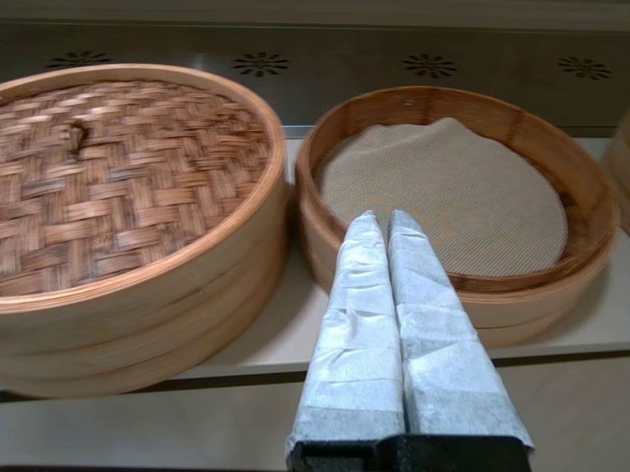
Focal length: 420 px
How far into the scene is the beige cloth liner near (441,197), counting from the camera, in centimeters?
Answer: 38 centimeters
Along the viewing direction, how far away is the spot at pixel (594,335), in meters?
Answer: 0.32 meters
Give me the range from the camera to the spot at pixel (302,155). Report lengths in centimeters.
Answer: 35 centimeters
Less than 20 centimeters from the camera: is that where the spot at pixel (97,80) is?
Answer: No
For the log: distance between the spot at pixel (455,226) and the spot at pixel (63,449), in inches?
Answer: 16 inches
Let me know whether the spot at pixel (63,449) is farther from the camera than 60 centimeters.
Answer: No
